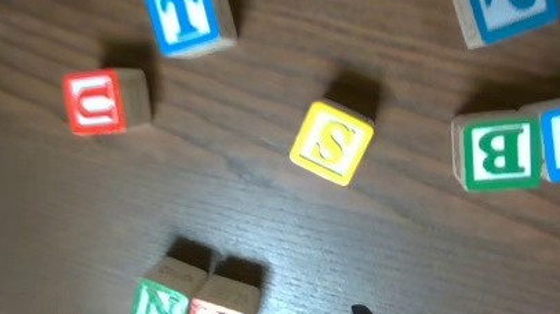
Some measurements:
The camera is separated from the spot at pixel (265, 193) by 24.4 centimetres.
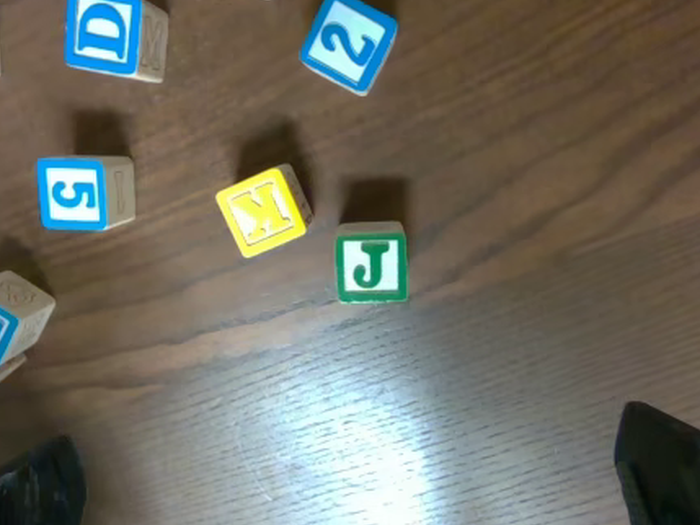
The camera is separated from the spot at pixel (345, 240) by 22.1 centimetres.
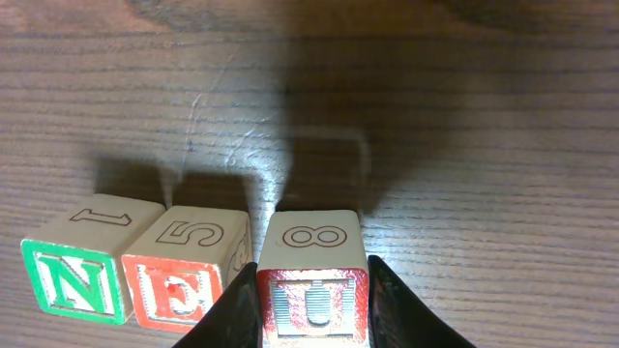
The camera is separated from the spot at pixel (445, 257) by 11.3 centimetres.
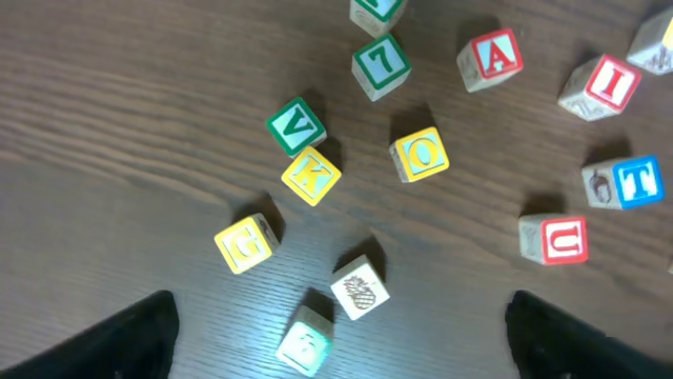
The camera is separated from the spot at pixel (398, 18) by 25.1 centimetres.
